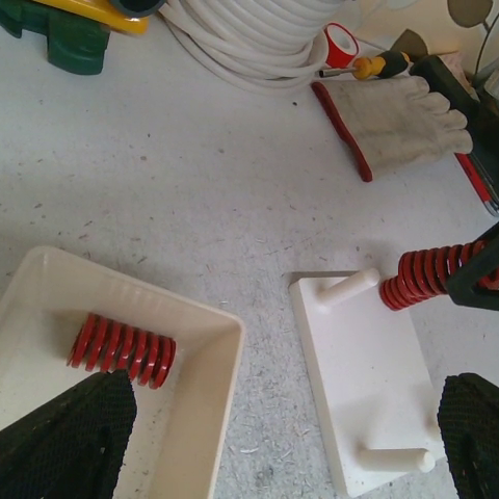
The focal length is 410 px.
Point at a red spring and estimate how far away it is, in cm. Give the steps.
Pixel: (109, 343)
Edges: (76, 338), (169, 368)
Span in pixels = sqrt((169 - 76)**2 + (368 - 338)**2) = 98 px
Actual span ~ 5.1 cm
Distance = focal length * actual span / span in pixels = 410 * 5.1 / 98 = 21.3 cm
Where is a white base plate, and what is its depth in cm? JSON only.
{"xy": [375, 397], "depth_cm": 31.7}
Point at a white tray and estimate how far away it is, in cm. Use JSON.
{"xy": [17, 369], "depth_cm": 21.2}
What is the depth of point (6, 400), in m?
0.203
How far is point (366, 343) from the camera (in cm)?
33.4
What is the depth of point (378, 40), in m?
0.623
